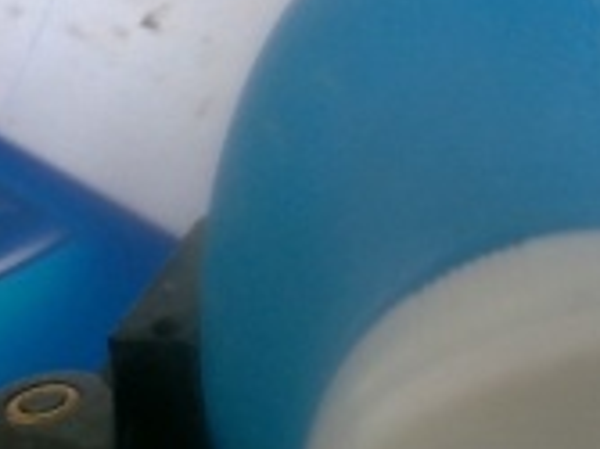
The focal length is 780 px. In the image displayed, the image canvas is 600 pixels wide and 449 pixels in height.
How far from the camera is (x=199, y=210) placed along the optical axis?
1.204 feet

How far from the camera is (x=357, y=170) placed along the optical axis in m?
0.09

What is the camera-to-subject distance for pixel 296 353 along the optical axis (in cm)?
8.6

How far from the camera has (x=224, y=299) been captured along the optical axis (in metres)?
0.09

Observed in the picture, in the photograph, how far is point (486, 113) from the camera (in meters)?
0.08

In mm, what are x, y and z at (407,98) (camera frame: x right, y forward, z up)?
(12, 85, 14)

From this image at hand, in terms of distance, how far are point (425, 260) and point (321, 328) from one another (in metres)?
0.01

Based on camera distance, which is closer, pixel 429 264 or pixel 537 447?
pixel 537 447

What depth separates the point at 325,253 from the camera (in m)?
0.09

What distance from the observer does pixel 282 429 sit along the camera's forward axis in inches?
3.45

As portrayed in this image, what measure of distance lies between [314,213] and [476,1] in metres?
0.03

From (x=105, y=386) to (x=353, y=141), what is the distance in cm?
4.2

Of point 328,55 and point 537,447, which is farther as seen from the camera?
point 328,55

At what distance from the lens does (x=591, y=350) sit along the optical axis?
2.34 inches

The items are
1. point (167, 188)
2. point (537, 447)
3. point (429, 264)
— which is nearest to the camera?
point (537, 447)

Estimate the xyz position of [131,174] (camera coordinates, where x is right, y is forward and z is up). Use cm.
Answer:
(-7.4, 36.6, 2.3)

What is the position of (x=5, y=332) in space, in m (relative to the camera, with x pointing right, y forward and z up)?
(-0.088, 0.250, -0.033)

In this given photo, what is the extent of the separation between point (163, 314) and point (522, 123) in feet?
0.17

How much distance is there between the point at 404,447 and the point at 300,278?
1.17 inches

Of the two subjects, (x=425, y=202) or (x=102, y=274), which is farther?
(x=102, y=274)

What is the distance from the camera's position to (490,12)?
0.286ft

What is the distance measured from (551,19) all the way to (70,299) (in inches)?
9.08

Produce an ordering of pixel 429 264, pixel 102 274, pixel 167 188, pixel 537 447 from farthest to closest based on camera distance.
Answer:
pixel 167 188
pixel 102 274
pixel 429 264
pixel 537 447
